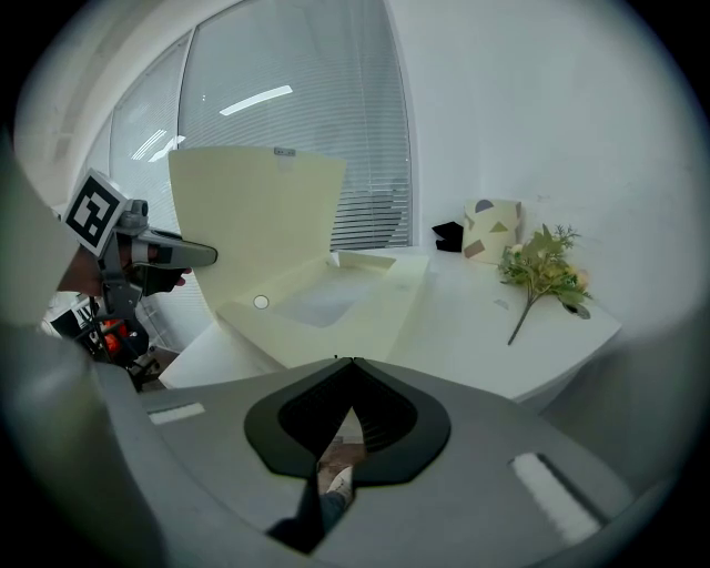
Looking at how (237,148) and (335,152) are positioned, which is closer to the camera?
(237,148)

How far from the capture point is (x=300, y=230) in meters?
0.303

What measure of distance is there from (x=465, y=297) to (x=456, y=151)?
1.882ft

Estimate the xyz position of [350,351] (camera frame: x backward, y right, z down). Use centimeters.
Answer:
(-13.5, -0.4, 6.1)

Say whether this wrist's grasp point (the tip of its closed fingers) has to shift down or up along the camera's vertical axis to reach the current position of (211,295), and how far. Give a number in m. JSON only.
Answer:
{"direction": "up", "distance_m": 0.030}

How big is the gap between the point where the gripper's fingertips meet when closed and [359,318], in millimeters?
61

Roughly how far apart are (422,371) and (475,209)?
1.530ft

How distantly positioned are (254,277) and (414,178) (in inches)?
23.57

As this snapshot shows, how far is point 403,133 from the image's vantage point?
496 mm

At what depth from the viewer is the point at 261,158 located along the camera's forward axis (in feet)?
0.595

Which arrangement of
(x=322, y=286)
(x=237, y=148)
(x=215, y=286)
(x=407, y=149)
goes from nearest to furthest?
(x=237, y=148), (x=215, y=286), (x=322, y=286), (x=407, y=149)

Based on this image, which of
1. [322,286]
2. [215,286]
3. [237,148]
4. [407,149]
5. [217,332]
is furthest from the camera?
[407,149]

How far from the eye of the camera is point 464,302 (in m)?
0.268

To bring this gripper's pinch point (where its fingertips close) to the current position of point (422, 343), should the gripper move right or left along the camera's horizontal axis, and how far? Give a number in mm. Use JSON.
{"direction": "right", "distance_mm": 94}

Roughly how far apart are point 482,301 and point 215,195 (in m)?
0.439

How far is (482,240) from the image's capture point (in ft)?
1.339

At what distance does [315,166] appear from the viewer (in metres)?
0.259

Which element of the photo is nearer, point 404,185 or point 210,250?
point 210,250

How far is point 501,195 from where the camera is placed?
0.515 meters

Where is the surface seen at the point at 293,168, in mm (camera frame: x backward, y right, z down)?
(-229, -98, -177)

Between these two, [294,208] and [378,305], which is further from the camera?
[294,208]

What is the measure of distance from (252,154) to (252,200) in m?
0.062

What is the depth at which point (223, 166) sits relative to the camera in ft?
0.492

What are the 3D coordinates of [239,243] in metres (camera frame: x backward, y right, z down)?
(-0.210, -0.167, -0.051)

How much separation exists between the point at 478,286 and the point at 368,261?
252 mm

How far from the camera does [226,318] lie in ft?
0.566

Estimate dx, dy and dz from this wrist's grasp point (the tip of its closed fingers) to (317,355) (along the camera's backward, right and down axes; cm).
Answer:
(-2.6, -2.5, 1.2)
